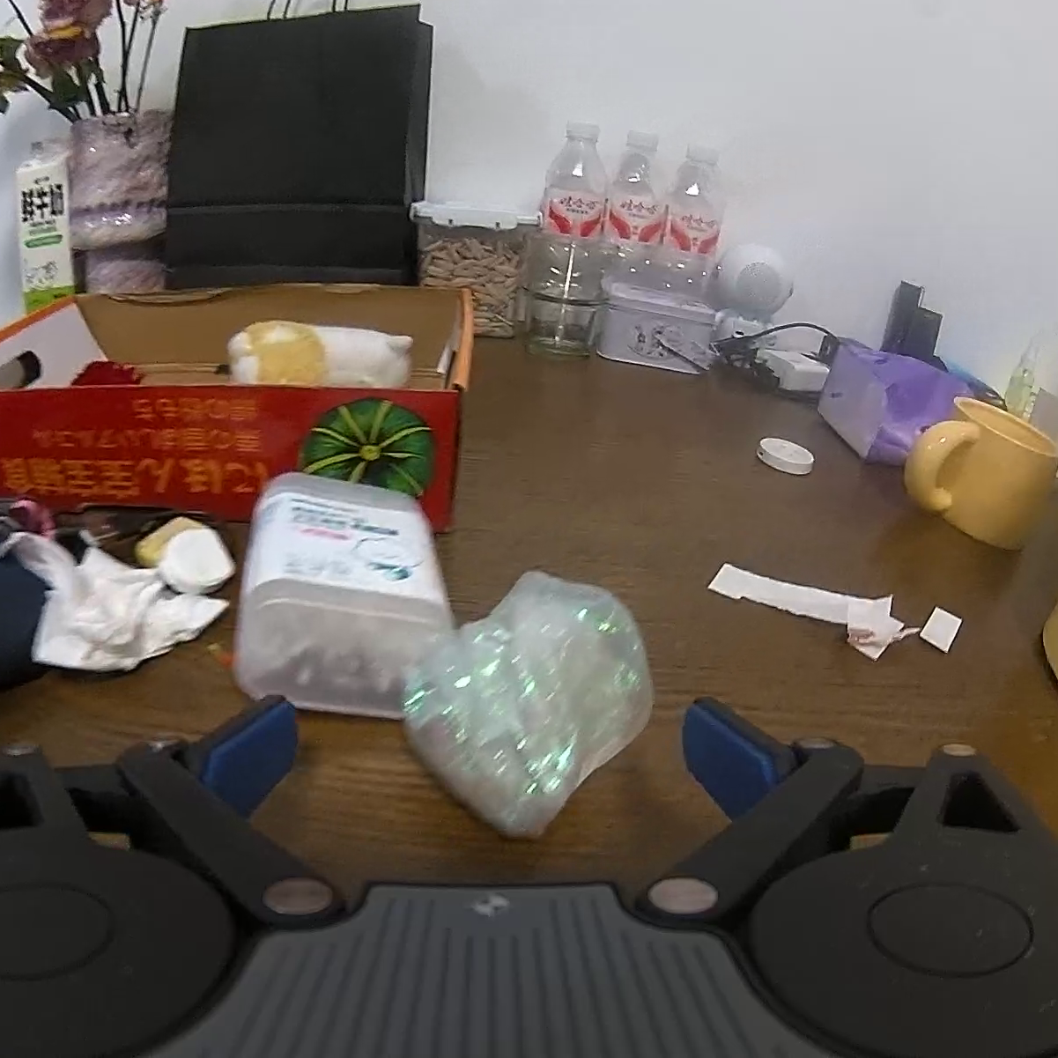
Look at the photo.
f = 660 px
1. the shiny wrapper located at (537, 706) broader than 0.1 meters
No.
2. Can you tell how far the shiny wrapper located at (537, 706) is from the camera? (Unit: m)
0.155 meters.
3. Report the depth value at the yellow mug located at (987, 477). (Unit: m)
0.350 meters.
